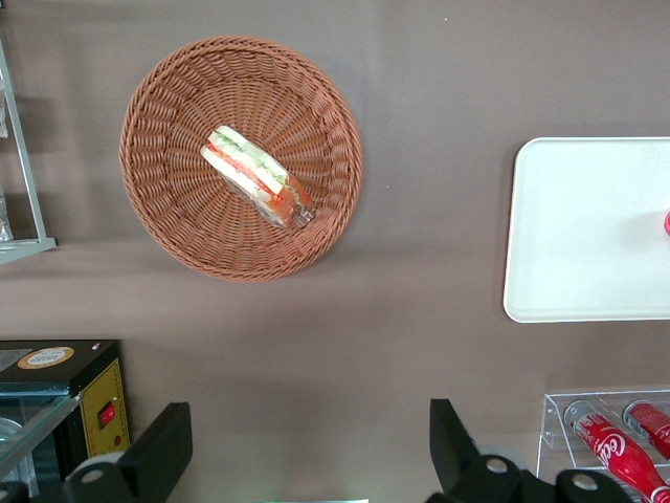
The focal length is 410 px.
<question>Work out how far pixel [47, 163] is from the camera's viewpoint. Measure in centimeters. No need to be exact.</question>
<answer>54 cm.</answer>
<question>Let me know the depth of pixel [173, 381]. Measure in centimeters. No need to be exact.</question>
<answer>Maybe 62 cm.</answer>
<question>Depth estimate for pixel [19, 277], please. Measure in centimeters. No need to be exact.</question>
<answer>58 cm.</answer>
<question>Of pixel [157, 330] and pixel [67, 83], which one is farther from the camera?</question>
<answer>That's pixel [157, 330].</answer>
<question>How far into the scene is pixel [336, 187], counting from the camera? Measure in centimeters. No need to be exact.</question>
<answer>Approximately 53 cm.</answer>
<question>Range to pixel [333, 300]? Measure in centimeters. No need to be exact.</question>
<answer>60 cm from the camera.</answer>
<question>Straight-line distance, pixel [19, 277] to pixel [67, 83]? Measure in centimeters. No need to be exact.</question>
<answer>approx 28 cm</answer>
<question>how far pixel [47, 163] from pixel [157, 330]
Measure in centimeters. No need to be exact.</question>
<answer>roughly 27 cm</answer>
